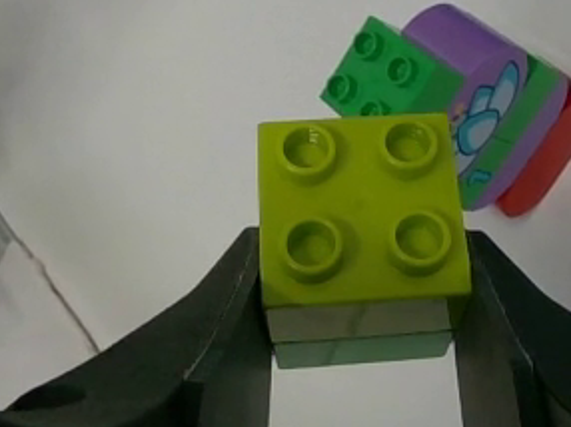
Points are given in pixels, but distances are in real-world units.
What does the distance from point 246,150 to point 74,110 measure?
0.17 m

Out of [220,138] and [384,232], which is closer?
[384,232]

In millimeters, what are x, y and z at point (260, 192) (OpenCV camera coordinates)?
(-4, -3, 125)

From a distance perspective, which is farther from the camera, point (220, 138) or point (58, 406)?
point (220, 138)

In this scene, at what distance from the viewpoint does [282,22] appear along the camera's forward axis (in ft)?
1.45

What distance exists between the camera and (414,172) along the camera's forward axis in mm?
122

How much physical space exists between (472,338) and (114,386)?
56 mm

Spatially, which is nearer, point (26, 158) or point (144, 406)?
point (144, 406)

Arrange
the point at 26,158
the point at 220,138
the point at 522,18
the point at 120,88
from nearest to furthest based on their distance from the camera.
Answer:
the point at 522,18 → the point at 220,138 → the point at 120,88 → the point at 26,158

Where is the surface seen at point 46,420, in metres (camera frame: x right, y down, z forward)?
(-0.019, 0.017, 0.068)

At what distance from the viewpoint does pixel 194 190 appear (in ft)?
1.56

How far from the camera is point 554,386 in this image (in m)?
0.07

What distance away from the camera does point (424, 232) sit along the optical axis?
120mm

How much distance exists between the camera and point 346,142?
12.7 centimetres

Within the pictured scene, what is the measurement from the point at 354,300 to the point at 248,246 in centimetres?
2.6

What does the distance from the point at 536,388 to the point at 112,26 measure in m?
0.51

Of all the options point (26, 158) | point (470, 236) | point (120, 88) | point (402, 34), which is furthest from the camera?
point (26, 158)

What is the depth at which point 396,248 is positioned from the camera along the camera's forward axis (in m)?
0.12

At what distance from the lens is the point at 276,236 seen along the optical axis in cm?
12.1

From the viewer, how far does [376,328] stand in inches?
5.03

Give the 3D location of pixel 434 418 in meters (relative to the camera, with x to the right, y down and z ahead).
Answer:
(0.068, 0.093, 0.363)

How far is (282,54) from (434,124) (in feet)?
1.06

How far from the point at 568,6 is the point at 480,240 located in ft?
0.79
